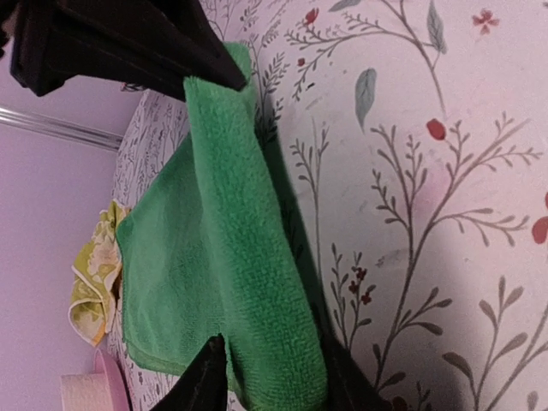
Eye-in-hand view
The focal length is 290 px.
From the viewpoint of this photo, the spot at pixel (173, 367) is 171 millimeters away.
The direct distance between the spot at pixel (51, 343) and the spot at pixel (173, 367) works out to 404 millimeters.
As for the spot at pixel (394, 108) and the spot at pixel (145, 106), the farther away is the spot at pixel (145, 106).
